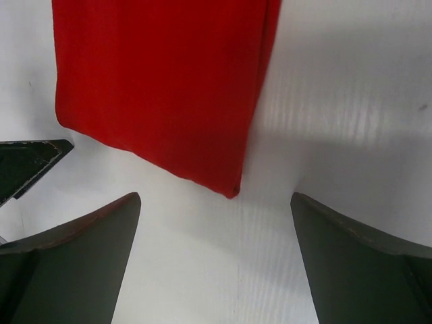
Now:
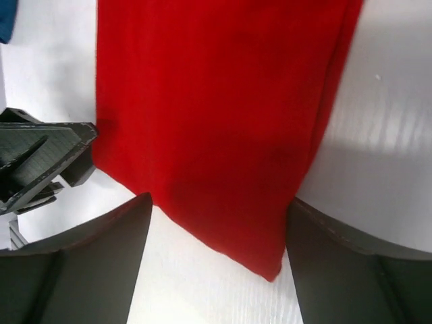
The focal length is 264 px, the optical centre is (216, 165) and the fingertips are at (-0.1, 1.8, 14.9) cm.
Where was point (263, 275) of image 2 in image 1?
[222, 193]
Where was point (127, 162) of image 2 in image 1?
[91, 110]
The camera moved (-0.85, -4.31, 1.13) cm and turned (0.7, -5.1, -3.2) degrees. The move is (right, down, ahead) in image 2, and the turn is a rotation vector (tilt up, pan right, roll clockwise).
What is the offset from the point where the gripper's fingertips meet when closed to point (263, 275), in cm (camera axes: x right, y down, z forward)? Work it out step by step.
In image 1: (222, 193)
Lens distortion: small
Corrected for the turn = (222, 193) rotated by (-0.7, 5.1, 3.2) degrees = (244, 197)
Shift in y = 197 - 275 = -78 px
Pixels from centre = 197 - 165 = 32 px
Depth = (focal length * move down - pixels from centre * move ahead) / shift = (264 * (-4.31) - 32 * 1.13) / (-78) = (-1137.84 - 36.16) / (-78) = -1174 / (-78) = 15.1 cm
Right of the camera = (x - centre x) * depth / focal length = (263 - 216) * 15.1 / 264 = 2.7 cm
Down from the camera = (y - centre y) * depth / focal length = (275 - 165) * 15.1 / 264 = 6.3 cm
Offset = (right, down, depth) - fingertips = (2.7, 6.3, 15.1) - (-0.1, 1.8, 14.9) = (2.8, 4.5, 0.2) cm
Would the fingertips close on that exact spot? no
